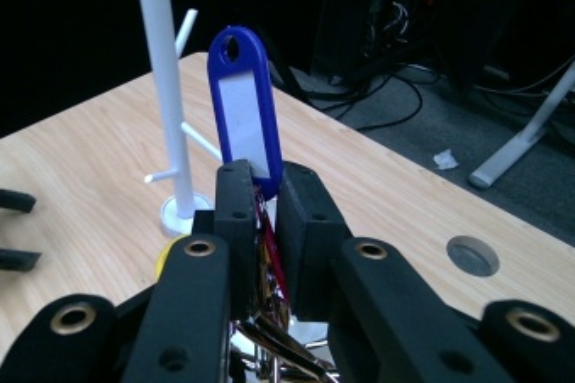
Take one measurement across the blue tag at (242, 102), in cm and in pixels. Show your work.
Actual size ~ 4.6 cm
Edge pixels: (231, 26), (254, 177)
Apparent size = sqrt((254 - 231)**2 + (177 - 26)**2) = 153 px
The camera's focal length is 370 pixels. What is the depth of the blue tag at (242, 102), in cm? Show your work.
Distance = focal length * actual size / apparent size = 370 * 4.6 / 153 = 11.1 cm
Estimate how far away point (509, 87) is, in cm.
171.1
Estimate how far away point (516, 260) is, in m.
0.376
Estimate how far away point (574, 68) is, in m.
1.207
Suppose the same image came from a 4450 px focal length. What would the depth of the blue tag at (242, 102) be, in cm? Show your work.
Distance = focal length * actual size / apparent size = 4450 * 4.6 / 153 = 133.8 cm
